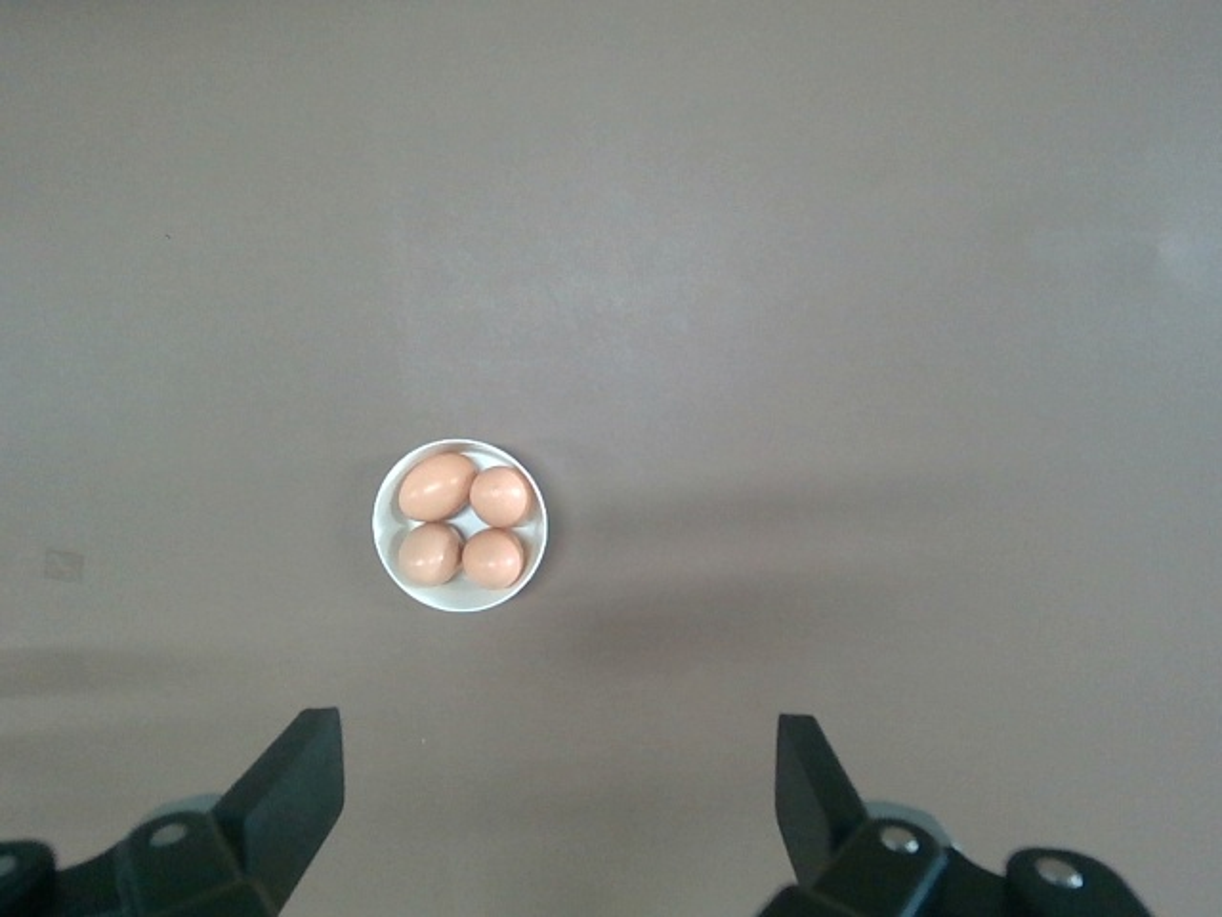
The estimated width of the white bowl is 11.9 cm.
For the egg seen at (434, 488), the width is 4.6 cm.
